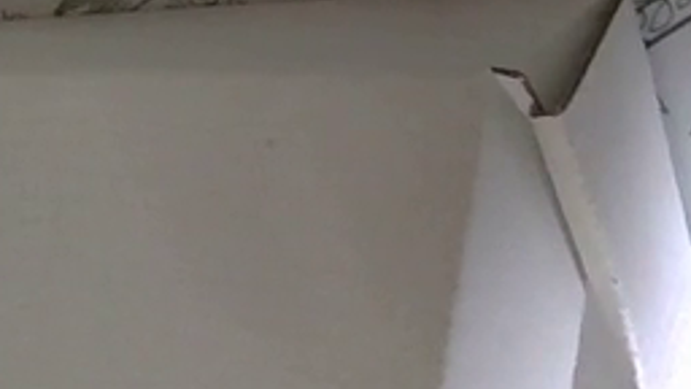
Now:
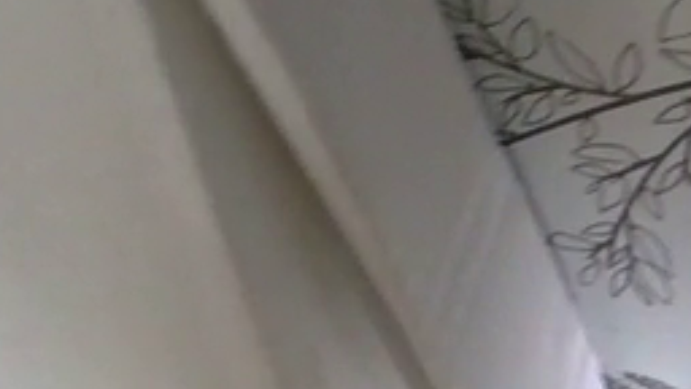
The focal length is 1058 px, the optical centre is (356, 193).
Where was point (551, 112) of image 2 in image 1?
[671, 16]
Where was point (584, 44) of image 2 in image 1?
out of view
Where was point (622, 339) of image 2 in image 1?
out of view
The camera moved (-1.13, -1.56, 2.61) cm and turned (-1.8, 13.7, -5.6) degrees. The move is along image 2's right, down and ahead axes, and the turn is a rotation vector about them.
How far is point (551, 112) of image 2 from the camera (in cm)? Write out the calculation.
Match in image 1: (671, 16)
Lens distortion: small
Corrected for the turn = (671, 16) rotated by (1.8, -13.7, 5.6) degrees = (427, 8)
Parallax in x = 427 − 551 = -124 px
Pixels from centre = 427 − 356 = 71 px
Depth = (focal length × move right − pixels from centre × move ahead) ÷ parallax = (1058 × (-1.13) − 71 × 2.61) ÷ (-124) = (-1195.54 − 185.31) ÷ (-124) = -1380.85 ÷ (-124) = 11.1 cm
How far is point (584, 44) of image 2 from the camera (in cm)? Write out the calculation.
Match in image 1: out of view, so can't triangulate
Depth ≈ 10.5 cm
